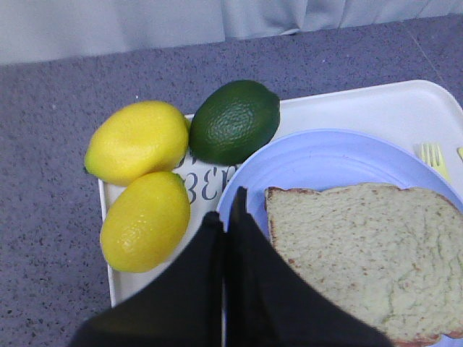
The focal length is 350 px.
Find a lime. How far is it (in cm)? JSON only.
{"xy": [235, 119], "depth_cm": 28.6}
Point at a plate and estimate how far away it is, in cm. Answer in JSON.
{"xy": [318, 160], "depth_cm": 33.3}
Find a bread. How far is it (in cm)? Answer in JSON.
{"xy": [376, 253], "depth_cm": 24.6}
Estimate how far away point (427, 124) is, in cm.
37.7
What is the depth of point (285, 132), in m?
0.354
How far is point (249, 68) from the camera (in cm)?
39.9
